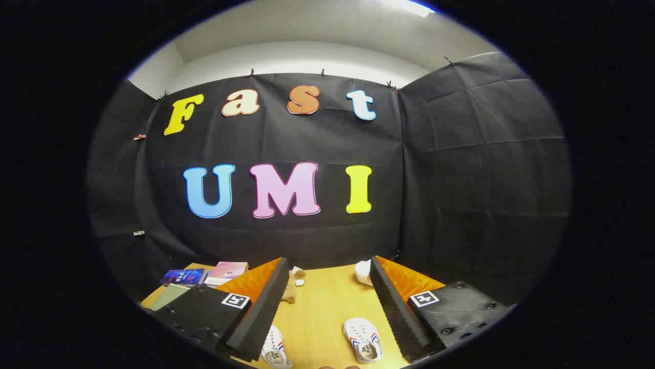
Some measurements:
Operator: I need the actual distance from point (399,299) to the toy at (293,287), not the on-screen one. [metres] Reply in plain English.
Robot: Point (399,299) and the toy at (293,287) are 0.626 m apart.
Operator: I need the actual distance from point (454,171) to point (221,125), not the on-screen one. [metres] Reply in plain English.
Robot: Point (454,171) and point (221,125) are 1.329 m apart.
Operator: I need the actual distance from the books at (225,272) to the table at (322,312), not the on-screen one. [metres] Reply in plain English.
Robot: The books at (225,272) and the table at (322,312) are 0.441 m apart.
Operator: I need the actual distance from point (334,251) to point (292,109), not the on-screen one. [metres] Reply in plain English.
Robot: Point (334,251) and point (292,109) are 0.992 m apart.
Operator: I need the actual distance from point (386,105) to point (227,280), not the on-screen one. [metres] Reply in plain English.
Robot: Point (386,105) and point (227,280) are 1.512 m apart.
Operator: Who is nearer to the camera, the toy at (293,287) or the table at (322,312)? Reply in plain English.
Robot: Between the table at (322,312) and the toy at (293,287), the nearer to the camera turns out to be the table.
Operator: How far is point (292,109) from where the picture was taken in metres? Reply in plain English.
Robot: The distance between the lens and point (292,109) is 0.879 m.
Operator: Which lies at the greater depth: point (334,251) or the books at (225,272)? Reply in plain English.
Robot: Of point (334,251) and the books at (225,272), the camera is farther from point (334,251).
